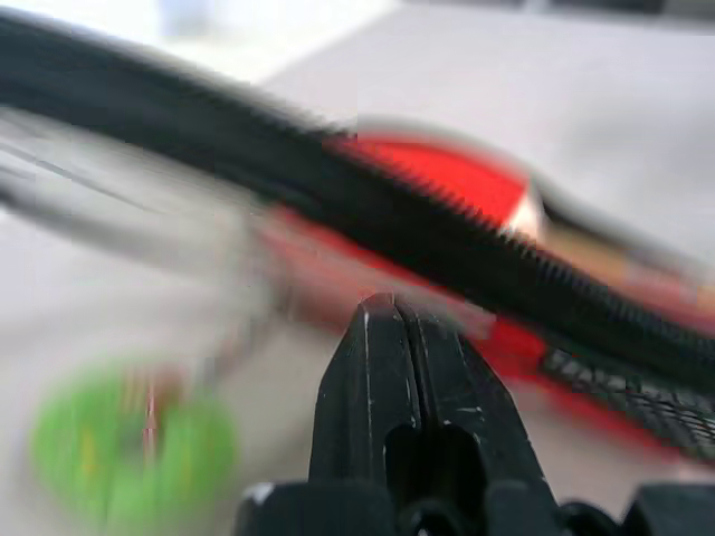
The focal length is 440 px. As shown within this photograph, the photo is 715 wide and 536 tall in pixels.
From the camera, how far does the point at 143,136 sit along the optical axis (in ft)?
0.239

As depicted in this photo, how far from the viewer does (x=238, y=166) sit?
2.92 inches

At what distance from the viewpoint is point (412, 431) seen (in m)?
0.060

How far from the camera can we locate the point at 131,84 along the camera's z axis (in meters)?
0.072

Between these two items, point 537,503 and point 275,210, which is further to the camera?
point 275,210

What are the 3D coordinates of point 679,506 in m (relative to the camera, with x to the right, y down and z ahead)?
(0.038, 0.028, 0.052)

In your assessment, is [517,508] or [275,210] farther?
[275,210]

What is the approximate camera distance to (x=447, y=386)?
66 millimetres

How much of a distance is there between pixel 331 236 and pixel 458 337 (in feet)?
0.093

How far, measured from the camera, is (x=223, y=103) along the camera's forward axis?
75 millimetres

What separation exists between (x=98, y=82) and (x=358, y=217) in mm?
48

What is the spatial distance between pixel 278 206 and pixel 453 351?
0.127 ft

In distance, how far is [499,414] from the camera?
0.211 ft

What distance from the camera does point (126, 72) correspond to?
0.236 ft

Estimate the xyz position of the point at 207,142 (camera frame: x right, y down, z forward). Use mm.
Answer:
(-25, -21, 73)

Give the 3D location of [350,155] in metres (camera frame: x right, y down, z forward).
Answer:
(-0.001, -0.020, 0.078)

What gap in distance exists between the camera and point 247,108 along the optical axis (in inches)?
2.98

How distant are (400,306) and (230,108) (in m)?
0.047

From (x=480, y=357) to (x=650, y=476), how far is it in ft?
0.330

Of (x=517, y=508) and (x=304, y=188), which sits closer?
(x=517, y=508)

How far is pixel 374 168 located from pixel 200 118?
0.030m
